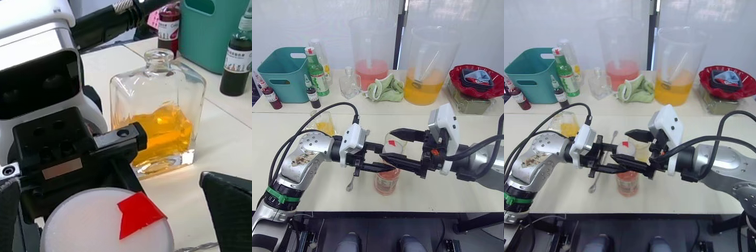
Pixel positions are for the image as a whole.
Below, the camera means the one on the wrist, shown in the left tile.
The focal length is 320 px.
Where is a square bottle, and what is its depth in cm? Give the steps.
Position in the image: (159, 124)
Opposite edges: (156, 49), (162, 172)
Apparent size = √((162 − 156)² + (172 − 49)²) = 123 px
Physical size ≈ 14.3 cm
Distance = focal length × physical size / apparent size = 320 × 14.3 / 123 = 37.2 cm
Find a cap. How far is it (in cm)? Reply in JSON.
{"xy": [107, 244], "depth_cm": 8.2}
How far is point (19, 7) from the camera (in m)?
0.108
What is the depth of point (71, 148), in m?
0.141
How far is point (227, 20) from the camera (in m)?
0.496
